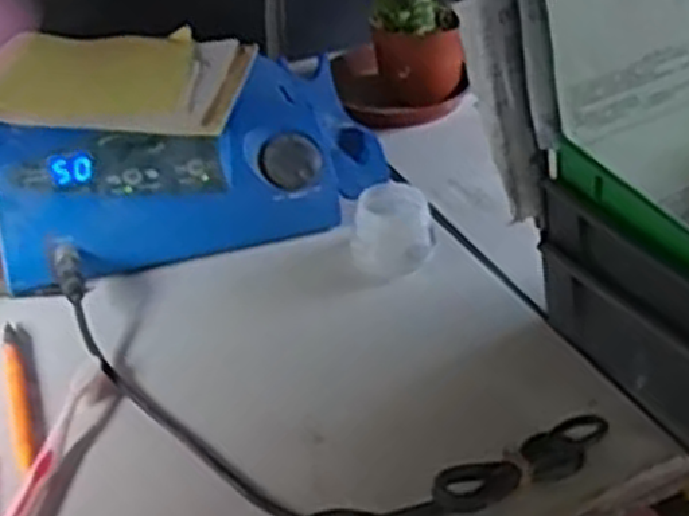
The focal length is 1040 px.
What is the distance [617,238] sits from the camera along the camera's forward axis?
0.520 m

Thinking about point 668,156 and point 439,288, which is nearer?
point 668,156

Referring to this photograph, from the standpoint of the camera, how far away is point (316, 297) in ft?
2.121

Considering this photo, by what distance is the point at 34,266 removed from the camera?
0.636m

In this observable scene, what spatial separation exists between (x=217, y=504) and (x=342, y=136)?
318 mm

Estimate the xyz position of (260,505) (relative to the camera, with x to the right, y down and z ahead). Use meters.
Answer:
(-0.040, 0.117, 0.500)

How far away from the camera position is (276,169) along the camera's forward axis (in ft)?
2.240

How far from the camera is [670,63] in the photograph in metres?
0.551

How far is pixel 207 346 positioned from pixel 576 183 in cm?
23.2

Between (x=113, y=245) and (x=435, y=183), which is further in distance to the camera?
(x=435, y=183)

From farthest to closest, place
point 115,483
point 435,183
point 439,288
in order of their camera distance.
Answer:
point 435,183 → point 439,288 → point 115,483

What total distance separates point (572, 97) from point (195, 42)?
1.067ft

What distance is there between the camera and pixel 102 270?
0.666 metres

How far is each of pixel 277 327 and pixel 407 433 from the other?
0.119m

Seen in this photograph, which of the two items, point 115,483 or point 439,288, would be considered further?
point 439,288

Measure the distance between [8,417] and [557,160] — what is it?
32.1 centimetres

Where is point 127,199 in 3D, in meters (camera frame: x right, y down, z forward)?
(-0.138, -0.038, 0.657)

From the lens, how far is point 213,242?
68.0 cm

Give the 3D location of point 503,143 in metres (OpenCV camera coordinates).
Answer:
(0.088, -0.064, 0.569)

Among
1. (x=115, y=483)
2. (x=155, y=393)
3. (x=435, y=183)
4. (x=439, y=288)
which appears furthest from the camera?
(x=435, y=183)

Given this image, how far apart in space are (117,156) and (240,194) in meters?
0.082

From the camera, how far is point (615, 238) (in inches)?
20.49

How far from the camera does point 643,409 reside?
56.3cm
